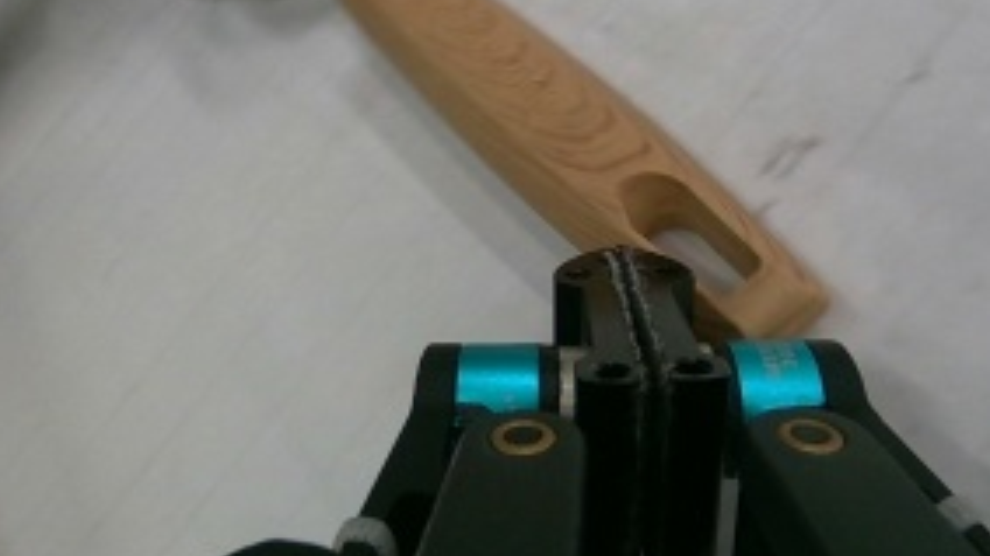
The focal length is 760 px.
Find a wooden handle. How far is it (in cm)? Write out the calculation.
Location: (582, 155)
Endpoints: (525, 195), (618, 91)
Span in pixels = √((618 - 525)² + (195 - 91)²) = 140 px
Real span ≈ 2.1 cm
Distance = focal length · real span / span in pixels = 760 · 2.1 / 140 = 11.4 cm
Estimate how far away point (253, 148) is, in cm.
18.3
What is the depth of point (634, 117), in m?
0.109
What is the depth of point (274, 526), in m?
0.132
